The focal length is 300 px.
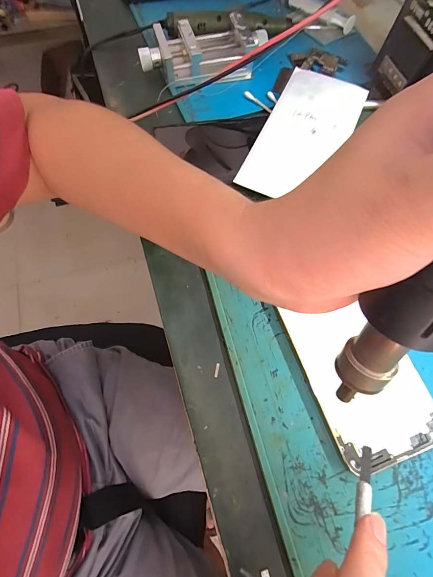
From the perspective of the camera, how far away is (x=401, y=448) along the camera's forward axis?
205 millimetres

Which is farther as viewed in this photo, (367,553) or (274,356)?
(274,356)

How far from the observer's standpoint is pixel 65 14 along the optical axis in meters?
0.67

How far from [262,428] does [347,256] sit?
0.16 meters

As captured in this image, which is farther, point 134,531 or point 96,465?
point 134,531

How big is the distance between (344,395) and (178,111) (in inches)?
12.16

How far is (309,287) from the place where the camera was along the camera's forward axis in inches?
4.34

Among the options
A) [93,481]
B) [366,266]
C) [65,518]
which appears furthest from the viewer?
[93,481]

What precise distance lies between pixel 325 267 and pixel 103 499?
371 mm

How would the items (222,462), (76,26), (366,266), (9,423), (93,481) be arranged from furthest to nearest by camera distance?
1. (76,26)
2. (93,481)
3. (9,423)
4. (222,462)
5. (366,266)

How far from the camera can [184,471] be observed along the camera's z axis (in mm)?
393

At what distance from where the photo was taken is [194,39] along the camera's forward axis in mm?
316

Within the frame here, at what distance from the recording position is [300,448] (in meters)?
0.21

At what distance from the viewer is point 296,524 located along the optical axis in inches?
7.70

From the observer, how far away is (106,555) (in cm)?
36.0

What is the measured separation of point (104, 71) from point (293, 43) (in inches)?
8.67

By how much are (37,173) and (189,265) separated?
0.444 ft

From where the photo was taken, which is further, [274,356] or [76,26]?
[76,26]

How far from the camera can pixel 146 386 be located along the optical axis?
0.41 m

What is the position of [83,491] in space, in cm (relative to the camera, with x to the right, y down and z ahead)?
(-14.5, 22.1, 33.8)

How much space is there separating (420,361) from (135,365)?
13.60 inches

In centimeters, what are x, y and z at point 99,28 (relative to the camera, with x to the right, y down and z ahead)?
(-16.9, -37.8, 43.0)

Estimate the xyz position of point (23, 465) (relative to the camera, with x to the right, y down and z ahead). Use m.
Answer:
(-0.172, 0.158, 0.276)
